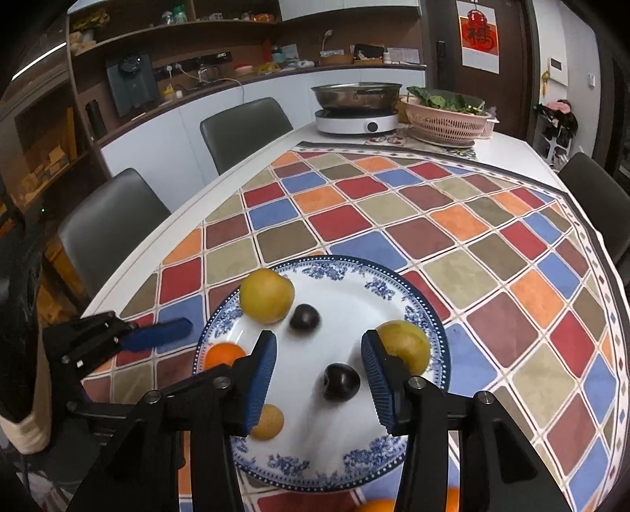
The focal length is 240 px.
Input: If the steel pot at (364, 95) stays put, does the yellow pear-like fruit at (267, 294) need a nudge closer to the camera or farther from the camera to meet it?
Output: farther
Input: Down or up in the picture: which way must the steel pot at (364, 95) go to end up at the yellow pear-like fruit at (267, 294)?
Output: down
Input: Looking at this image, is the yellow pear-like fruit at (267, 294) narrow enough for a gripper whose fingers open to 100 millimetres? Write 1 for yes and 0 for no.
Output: 1
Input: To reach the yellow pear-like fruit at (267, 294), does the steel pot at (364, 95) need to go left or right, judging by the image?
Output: left
